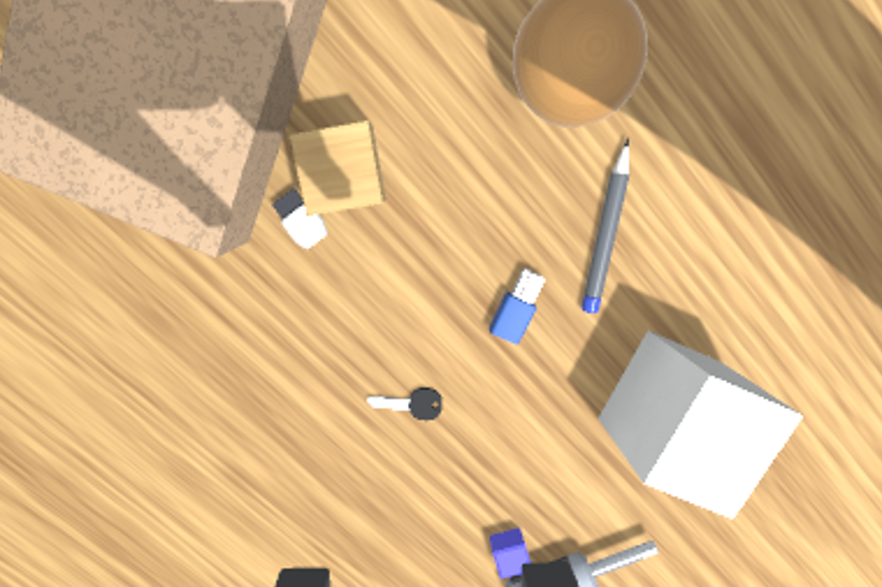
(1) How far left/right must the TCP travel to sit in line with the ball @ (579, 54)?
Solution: 6.2 centimetres to the right or so.
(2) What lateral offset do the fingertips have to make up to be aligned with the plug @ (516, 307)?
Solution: 4.9 centimetres to the right or so.
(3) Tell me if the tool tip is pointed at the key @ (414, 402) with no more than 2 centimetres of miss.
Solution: Nope
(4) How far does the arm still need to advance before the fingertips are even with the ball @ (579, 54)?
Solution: Something like 15.8 centimetres.
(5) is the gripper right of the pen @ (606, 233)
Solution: Nope
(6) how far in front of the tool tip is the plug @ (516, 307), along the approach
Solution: 20.4 centimetres from the fingertips.
